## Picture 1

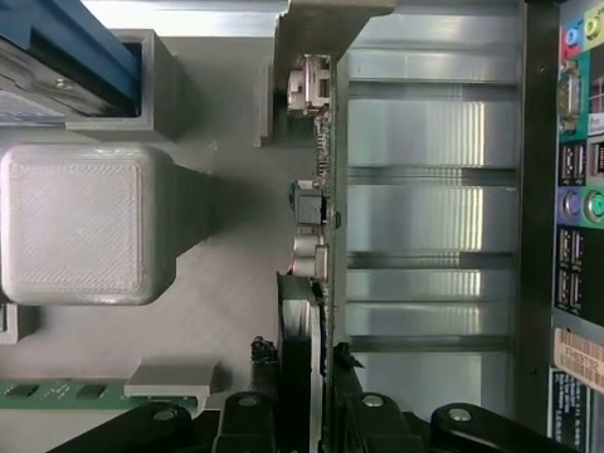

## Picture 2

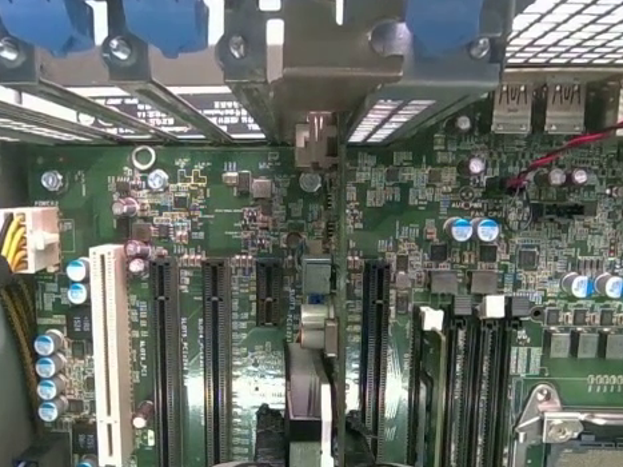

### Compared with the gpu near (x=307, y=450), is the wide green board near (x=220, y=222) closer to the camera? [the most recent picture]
No.

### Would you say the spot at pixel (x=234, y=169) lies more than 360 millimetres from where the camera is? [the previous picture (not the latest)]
No.

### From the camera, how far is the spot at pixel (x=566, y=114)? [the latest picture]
~185 millimetres.

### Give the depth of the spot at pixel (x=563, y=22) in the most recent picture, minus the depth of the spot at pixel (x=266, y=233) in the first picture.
-103 millimetres.

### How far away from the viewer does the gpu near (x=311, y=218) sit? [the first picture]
~144 millimetres.

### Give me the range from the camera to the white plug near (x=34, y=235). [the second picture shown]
~182 millimetres.

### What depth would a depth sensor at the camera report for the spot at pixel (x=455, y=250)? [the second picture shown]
~203 millimetres.

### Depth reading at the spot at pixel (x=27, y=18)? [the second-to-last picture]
~102 millimetres.

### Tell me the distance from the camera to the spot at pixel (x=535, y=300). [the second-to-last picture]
~226 millimetres.

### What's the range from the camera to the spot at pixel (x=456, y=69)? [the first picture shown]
~235 millimetres.

